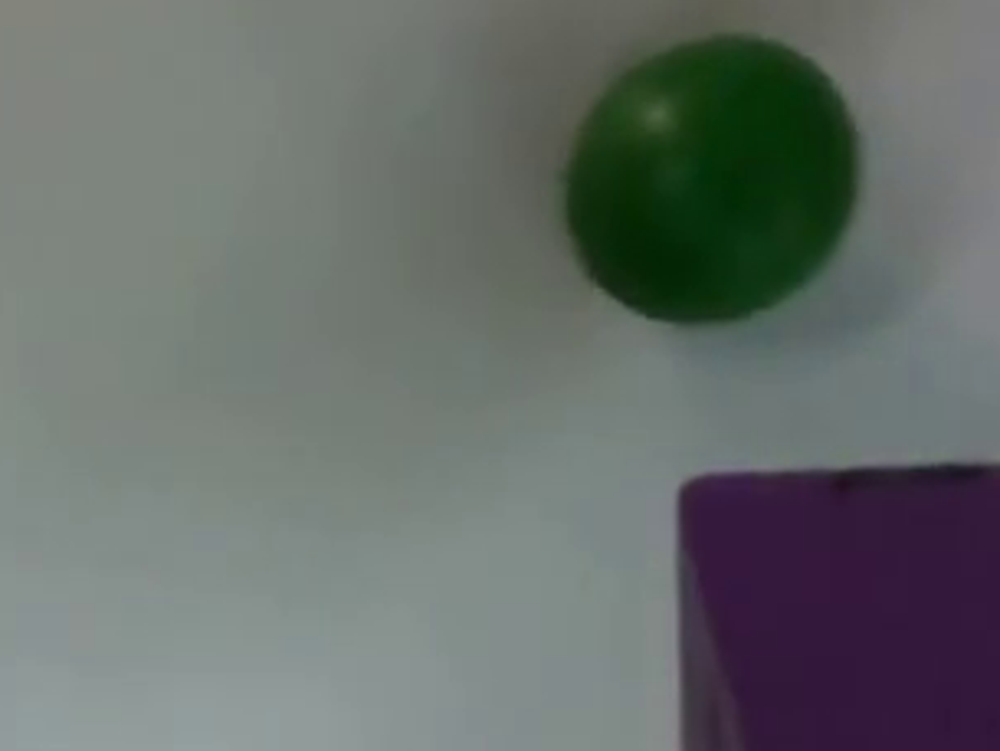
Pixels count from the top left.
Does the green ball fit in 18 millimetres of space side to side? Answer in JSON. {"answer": false}
